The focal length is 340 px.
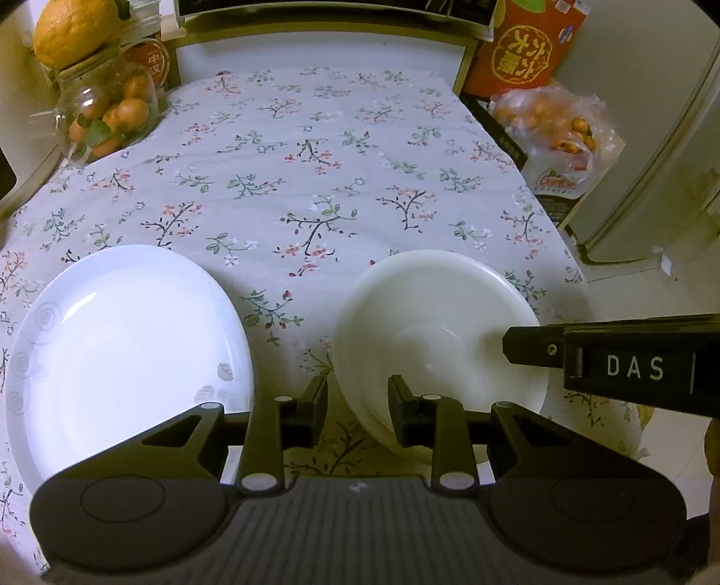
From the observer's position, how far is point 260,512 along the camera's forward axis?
0.160ft

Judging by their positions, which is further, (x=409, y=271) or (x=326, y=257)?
(x=326, y=257)

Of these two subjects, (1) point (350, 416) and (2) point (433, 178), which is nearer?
(1) point (350, 416)

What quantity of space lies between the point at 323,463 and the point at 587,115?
72.5cm

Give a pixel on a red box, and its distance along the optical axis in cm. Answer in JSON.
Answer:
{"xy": [527, 45], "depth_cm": 46.9}

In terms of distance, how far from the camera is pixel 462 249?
0.834 ft

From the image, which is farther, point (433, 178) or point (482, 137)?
point (482, 137)

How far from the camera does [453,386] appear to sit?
17.7cm

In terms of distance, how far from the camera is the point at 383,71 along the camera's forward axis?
412 mm

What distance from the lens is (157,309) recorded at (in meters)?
0.165

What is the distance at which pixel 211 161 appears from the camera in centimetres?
26.8

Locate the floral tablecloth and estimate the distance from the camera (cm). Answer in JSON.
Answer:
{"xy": [315, 180], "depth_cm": 27.3}

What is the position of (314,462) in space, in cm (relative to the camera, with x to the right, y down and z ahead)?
(-2.2, 8.3, 16.1)

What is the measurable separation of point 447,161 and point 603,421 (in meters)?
0.283

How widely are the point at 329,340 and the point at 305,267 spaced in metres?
0.056

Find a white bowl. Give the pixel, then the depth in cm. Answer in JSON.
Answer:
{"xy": [431, 315], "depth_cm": 18.4}

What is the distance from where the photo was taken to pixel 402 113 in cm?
35.7

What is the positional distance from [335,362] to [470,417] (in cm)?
6.7

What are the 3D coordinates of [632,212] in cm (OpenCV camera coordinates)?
(60.5, -20.2, 52.2)

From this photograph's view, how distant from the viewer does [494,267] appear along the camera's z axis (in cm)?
25.1
